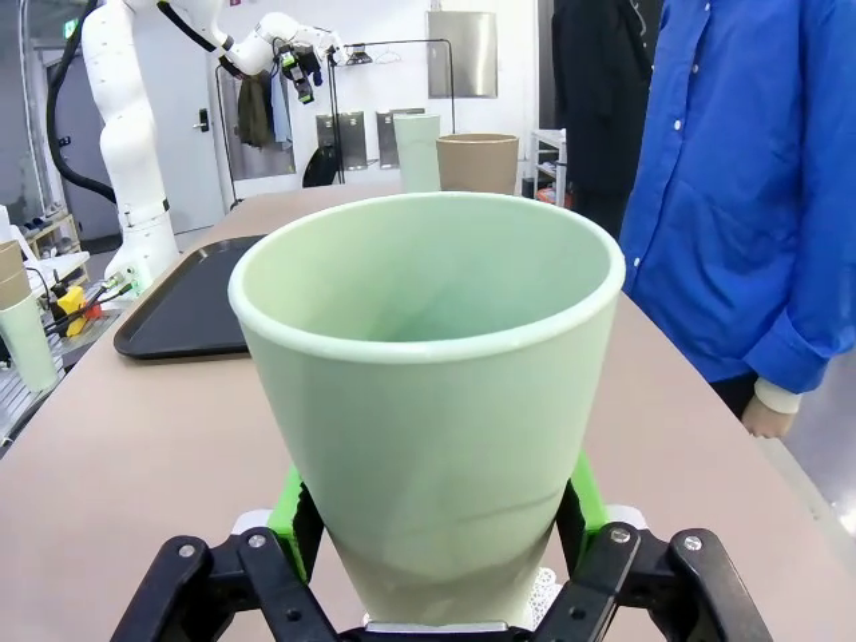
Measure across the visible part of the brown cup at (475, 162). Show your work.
Physical size ≈ 7.8 cm
Edges: (439, 161), (517, 165)
Apparent size = sqrt((517 - 439)^2 + (165 - 161)^2) = 78 px
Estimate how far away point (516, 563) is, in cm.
10.6
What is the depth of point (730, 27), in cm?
40.7
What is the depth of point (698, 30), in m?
0.469
